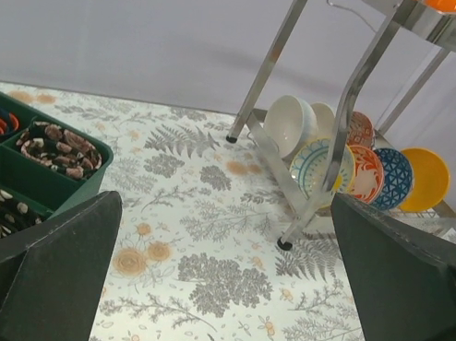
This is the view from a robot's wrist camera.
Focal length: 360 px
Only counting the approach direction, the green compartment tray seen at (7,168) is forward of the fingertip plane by 18 cm.
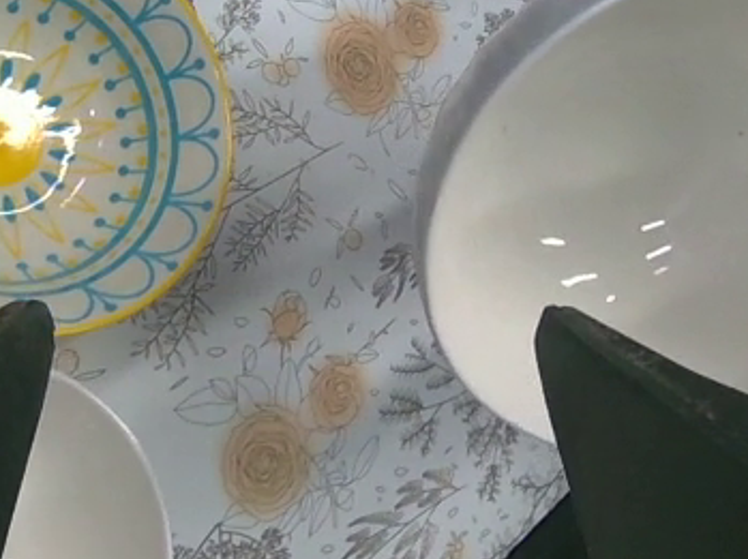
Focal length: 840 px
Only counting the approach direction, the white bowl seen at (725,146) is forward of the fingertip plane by 7 cm.
